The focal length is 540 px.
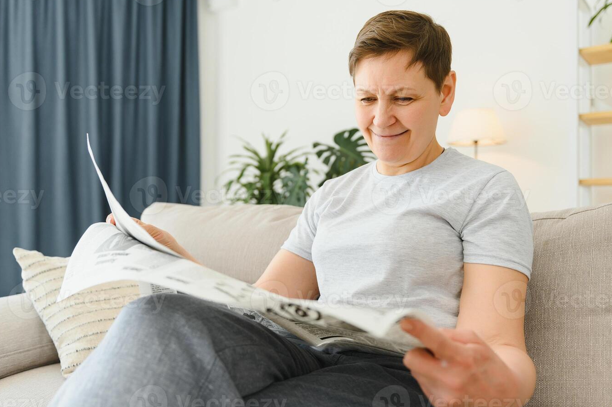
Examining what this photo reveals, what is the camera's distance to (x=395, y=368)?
87 centimetres

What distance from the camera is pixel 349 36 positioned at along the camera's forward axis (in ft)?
10.6

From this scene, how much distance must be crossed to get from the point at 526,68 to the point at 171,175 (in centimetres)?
223

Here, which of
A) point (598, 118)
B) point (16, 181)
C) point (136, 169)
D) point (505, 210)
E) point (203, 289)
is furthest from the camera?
point (136, 169)

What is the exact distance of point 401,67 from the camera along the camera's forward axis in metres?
0.96

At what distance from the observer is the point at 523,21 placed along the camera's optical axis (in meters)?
2.73

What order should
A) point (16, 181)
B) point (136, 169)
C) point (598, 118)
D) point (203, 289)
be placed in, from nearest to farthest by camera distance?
1. point (203, 289)
2. point (598, 118)
3. point (16, 181)
4. point (136, 169)

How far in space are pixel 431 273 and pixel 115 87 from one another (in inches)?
113

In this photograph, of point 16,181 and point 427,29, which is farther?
point 16,181

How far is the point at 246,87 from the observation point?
145 inches

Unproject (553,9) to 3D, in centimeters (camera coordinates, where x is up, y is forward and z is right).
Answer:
(94, 263, 120)

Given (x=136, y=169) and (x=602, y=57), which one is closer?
(x=602, y=57)

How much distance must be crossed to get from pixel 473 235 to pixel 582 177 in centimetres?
181

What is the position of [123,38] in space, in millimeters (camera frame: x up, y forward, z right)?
(1012, 3311, -1119)

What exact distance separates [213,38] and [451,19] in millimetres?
1718

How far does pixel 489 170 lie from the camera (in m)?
0.96

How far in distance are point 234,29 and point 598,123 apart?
2392 millimetres

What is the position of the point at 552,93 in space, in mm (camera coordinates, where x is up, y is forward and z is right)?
(543, 2672, 1215)

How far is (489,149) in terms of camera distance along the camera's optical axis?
286cm

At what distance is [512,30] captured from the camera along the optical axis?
9.08ft

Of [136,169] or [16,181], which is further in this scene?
[136,169]

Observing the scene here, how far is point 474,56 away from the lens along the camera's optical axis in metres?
2.88

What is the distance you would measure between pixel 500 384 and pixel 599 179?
1.87 metres
